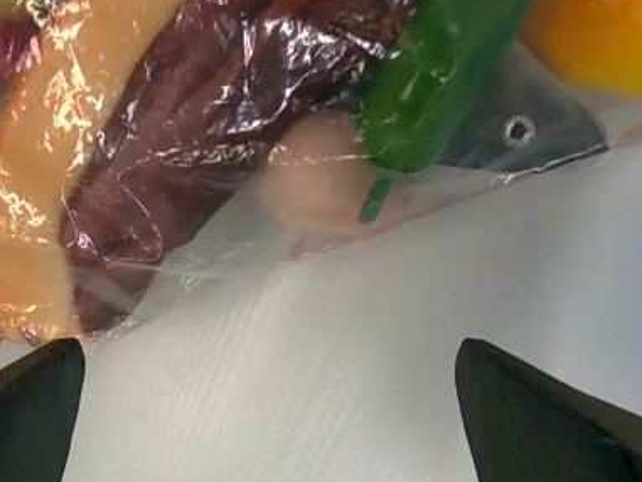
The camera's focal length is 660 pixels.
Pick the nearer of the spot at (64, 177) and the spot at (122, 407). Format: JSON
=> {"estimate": "spot at (64, 177)"}
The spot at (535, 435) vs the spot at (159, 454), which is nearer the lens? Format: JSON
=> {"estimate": "spot at (535, 435)"}
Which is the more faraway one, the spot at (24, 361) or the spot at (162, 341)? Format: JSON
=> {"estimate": "spot at (162, 341)"}
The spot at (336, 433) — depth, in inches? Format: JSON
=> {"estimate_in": 10.8}
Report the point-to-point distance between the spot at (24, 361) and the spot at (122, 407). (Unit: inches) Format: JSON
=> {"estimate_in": 7.1}
